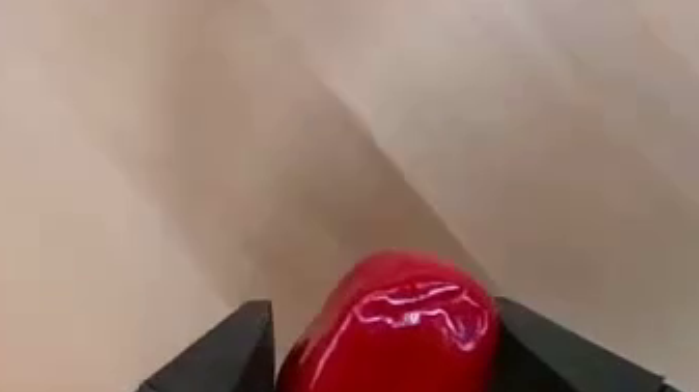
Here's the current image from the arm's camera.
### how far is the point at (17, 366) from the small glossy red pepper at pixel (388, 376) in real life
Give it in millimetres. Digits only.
130

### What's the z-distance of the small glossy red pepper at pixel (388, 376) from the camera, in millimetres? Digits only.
91

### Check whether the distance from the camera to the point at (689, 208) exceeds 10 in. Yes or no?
no

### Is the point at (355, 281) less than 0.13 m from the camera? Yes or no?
yes

